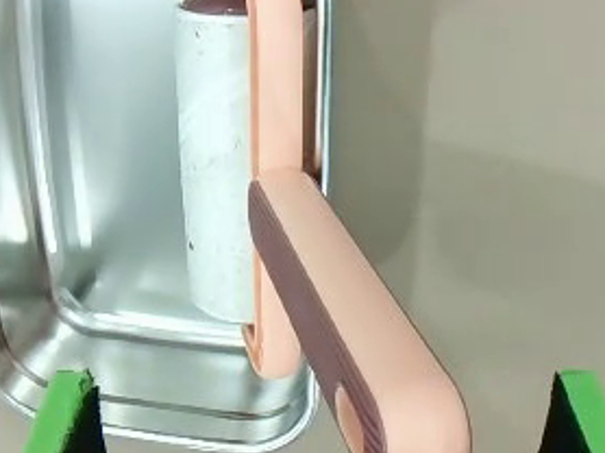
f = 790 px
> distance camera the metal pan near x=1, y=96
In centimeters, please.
26.2 centimeters or so.
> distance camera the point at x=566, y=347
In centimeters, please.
29.1 centimeters or so.
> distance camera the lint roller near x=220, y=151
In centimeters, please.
22.8 centimeters or so.
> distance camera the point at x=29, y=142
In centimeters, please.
27.9 centimeters or so.
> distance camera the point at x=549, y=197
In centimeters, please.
26.6 centimeters or so.
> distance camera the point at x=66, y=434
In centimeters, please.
11.7 centimeters or so.
